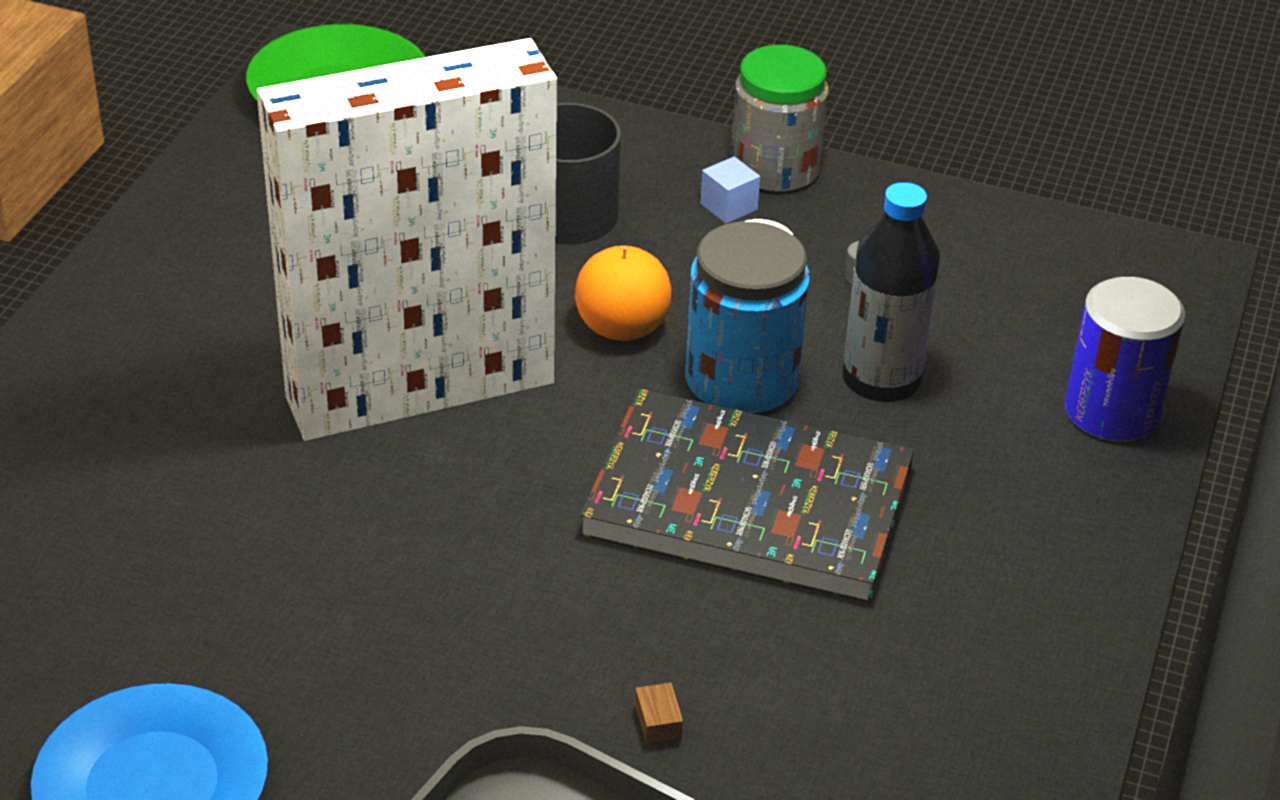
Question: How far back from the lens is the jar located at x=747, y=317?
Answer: 170 cm

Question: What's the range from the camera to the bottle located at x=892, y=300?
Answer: 172 cm

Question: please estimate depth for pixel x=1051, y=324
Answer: 187 cm

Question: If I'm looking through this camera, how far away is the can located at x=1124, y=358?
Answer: 170 cm

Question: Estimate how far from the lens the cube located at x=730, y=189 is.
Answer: 193 cm

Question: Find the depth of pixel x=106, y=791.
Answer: 147 cm

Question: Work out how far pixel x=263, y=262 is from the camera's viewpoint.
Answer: 190 cm

